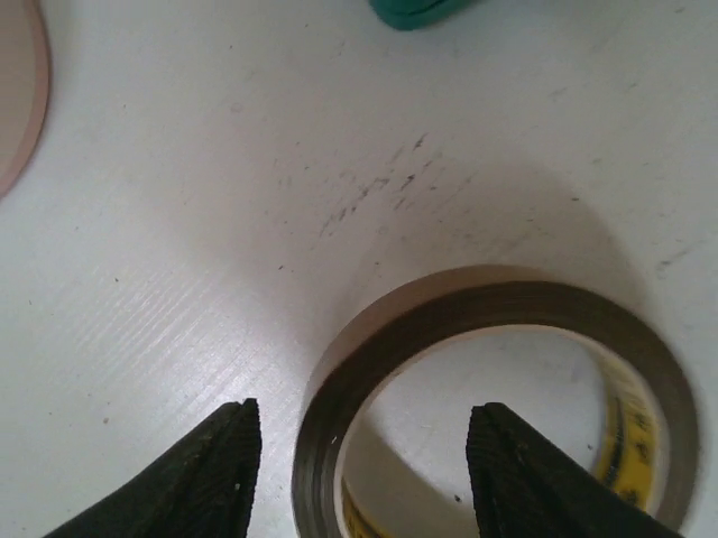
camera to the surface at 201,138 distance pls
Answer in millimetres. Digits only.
129

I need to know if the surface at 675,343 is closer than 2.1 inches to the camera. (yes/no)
no

